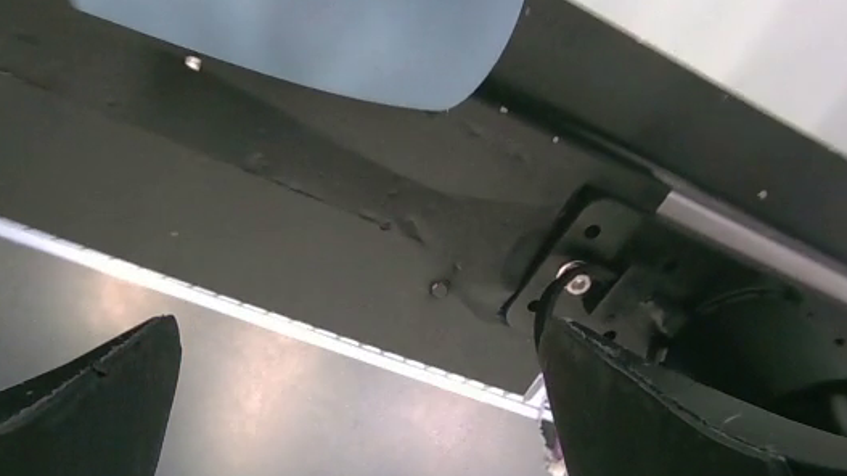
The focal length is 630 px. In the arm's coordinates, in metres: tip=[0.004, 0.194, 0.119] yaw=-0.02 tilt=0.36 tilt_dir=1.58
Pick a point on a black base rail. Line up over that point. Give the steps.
Black base rail: at (327, 176)
Spot straight below the gripper: (366, 167)
Gap right in the picture ≈ -0.015 m
Gap up in the picture ≈ -0.002 m
Picture right, in the arm's axes = (cos(yaw), sin(yaw)) = (cos(-0.02), sin(-0.02)) = (1.000, -0.020)
Picture up, in the arm's axes = (-sin(yaw), cos(yaw)) = (0.020, 1.000)
Move = gap right × picture right + gap up × picture up = -0.015 × (1.000, -0.020) + (-0.002) × (0.020, 1.000) = (-0.015, -0.002) m
Target = tip + move = (0.004, 0.194) + (-0.015, -0.002) = (-0.011, 0.192) m
Distance to move = √((-0.015)² + (-0.002)²) = 0.015 m
Lined up before the move (within 0.02 m)? 0.015 < 0.02, so yes
